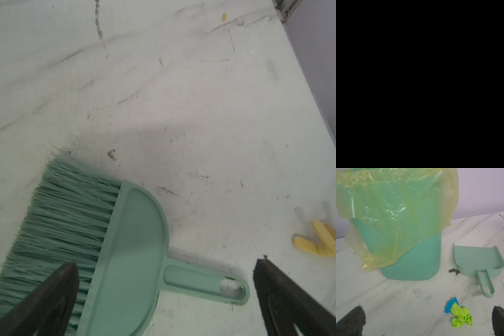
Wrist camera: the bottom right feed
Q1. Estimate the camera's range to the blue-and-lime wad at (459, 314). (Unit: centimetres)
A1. Close to 29.0 centimetres.

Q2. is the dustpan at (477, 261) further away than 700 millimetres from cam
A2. no

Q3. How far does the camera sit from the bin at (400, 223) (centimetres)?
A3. 21.7 centimetres.

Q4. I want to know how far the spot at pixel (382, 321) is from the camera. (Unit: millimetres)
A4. I'd estimate 314 millimetres.

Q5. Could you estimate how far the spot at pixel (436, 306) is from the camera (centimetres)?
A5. I'd estimate 32.0 centimetres.

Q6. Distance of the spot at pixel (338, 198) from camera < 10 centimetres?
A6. no

